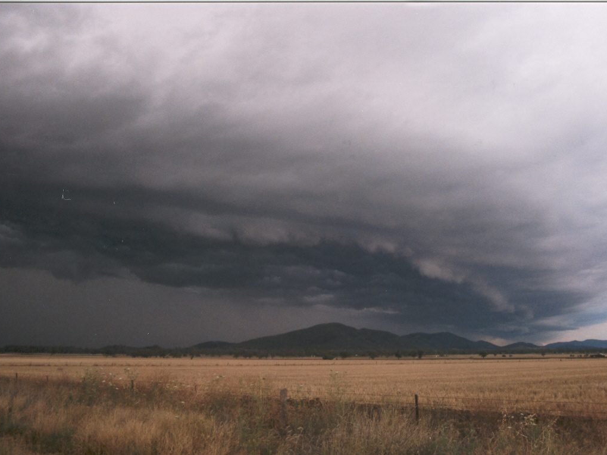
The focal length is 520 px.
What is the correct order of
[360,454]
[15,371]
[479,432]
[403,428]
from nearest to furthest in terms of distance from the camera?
[360,454] < [403,428] < [479,432] < [15,371]

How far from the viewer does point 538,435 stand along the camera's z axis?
498 inches

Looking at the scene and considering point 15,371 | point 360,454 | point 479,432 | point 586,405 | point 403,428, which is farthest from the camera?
point 15,371

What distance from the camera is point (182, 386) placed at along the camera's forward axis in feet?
60.4

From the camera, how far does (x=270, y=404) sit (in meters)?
16.3

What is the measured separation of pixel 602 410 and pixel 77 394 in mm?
25397

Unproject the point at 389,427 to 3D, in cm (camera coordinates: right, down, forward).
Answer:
(182, 423, 1092)

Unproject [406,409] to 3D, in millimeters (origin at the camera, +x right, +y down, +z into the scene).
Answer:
(4478, 7907, 22397)

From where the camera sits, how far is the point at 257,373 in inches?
2508

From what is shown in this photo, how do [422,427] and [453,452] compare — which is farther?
[422,427]

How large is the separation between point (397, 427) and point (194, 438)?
425 centimetres

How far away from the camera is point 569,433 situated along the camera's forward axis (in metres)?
17.6

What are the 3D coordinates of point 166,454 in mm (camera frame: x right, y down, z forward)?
(-2401, 3997, 9178)

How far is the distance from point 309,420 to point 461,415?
12781mm

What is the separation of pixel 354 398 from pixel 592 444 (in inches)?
459

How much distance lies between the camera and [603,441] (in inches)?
639

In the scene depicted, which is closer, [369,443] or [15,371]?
[369,443]

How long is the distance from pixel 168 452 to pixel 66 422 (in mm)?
4331

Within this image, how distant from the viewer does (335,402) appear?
47.3 ft

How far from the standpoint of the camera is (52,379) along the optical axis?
29.0 m

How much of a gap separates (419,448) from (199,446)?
168 inches

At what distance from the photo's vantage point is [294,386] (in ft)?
127
